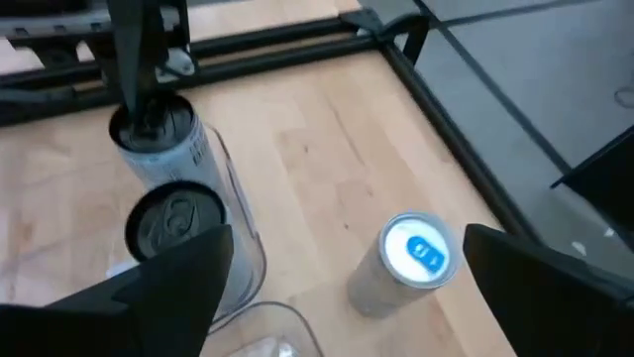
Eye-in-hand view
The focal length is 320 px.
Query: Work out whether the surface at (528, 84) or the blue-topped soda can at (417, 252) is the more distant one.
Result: the surface at (528, 84)
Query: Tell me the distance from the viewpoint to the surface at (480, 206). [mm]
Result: 376 mm
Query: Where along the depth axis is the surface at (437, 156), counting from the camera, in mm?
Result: 408 mm
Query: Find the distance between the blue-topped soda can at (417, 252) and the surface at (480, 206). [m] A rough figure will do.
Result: 0.22 m
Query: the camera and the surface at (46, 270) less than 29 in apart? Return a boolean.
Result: true
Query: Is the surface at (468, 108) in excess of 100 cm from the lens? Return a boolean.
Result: true
